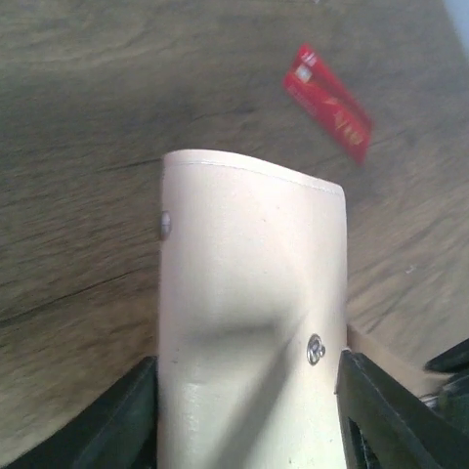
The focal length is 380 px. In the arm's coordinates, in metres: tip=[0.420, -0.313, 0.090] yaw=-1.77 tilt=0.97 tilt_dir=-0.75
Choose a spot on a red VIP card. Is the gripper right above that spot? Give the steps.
Red VIP card: at (310, 82)
Going straight down, the gripper lands at: (254, 377)
Error right in the image ≈ 0.103 m
Error up in the image ≈ 0.195 m
Image right, in the arm's axes = (cos(yaw), sin(yaw)) = (cos(-1.77), sin(-1.77)) = (-0.198, -0.980)
Image up, in the arm's axes = (-sin(yaw), cos(yaw)) = (0.980, -0.198)
Move = error right × image right + error up × image up = 0.103 × (-0.198, -0.980) + 0.195 × (0.980, -0.198) = (0.171, -0.140) m
Target = tip + move = (0.420, -0.313) + (0.171, -0.140) = (0.591, -0.453) m
Distance to move = √(0.171² + (-0.140)²) = 0.221 m
Lined up (within 0.02 m)? 0.221 ≥ 0.02, so no
